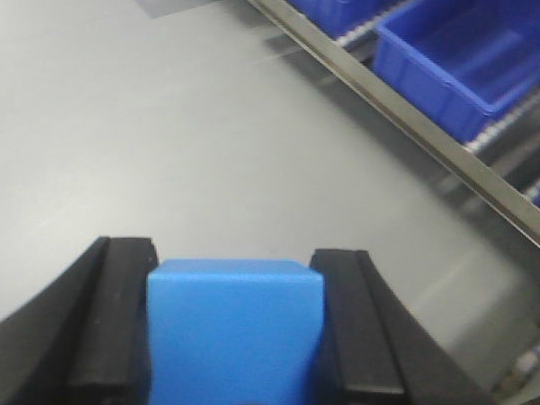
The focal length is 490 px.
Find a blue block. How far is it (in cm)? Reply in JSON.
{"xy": [235, 346], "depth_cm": 10.5}
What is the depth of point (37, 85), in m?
1.561
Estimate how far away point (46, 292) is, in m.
0.099
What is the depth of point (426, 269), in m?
1.283
